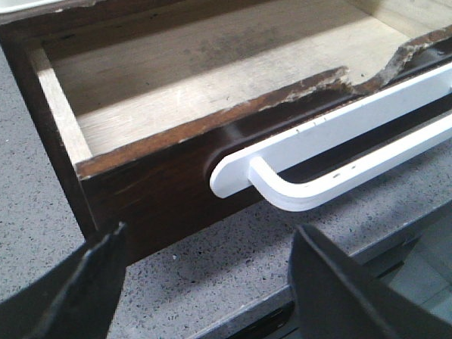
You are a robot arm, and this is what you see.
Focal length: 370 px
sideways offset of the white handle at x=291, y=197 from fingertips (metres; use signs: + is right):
+0.037
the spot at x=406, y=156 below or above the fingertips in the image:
above
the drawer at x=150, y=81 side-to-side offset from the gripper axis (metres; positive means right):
-0.045
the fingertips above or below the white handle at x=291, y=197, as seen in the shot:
below
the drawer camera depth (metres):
0.301
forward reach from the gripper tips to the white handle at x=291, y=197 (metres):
0.051
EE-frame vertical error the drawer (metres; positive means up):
+0.012
